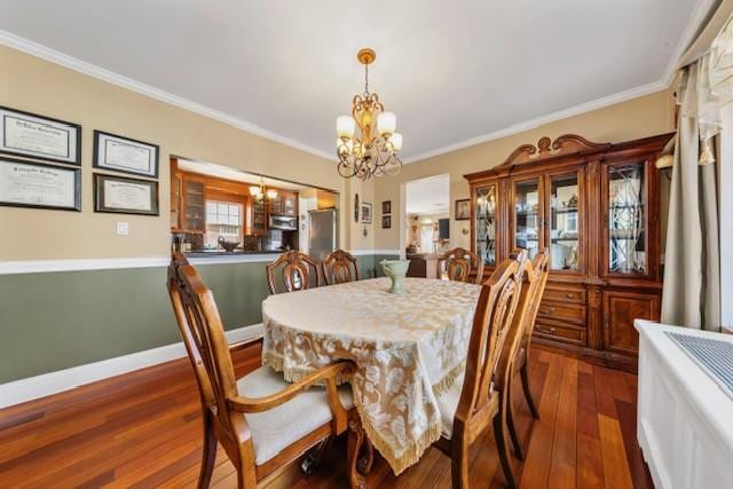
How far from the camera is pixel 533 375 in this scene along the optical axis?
6.90ft

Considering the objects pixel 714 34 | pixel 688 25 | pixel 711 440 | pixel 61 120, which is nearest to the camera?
pixel 711 440

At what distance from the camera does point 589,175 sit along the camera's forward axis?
2344mm

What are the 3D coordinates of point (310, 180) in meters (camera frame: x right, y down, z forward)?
(-0.77, -0.89, 3.68)

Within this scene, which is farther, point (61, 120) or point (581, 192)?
point (581, 192)

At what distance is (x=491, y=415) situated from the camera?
1074 millimetres

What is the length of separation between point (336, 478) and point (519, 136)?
3.53 m

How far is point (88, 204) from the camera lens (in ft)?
6.72

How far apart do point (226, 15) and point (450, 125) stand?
2.31m

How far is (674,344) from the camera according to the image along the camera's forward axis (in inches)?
45.2

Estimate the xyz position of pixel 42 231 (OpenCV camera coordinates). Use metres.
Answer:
(-2.30, -0.09, 1.88)

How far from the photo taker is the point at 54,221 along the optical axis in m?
1.92

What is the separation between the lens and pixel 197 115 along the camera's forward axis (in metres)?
2.60

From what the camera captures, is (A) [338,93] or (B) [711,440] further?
(A) [338,93]

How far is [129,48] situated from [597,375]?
4205 mm

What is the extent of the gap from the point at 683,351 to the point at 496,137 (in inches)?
110

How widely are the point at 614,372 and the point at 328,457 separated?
231cm

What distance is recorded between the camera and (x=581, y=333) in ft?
7.76

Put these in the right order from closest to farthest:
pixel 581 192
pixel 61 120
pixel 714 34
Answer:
1. pixel 714 34
2. pixel 61 120
3. pixel 581 192

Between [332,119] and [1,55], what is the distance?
232cm

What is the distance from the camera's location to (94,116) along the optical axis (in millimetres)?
2062

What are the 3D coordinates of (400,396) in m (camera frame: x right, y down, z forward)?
(0.12, 0.54, 0.95)

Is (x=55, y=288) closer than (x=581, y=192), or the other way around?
(x=55, y=288)
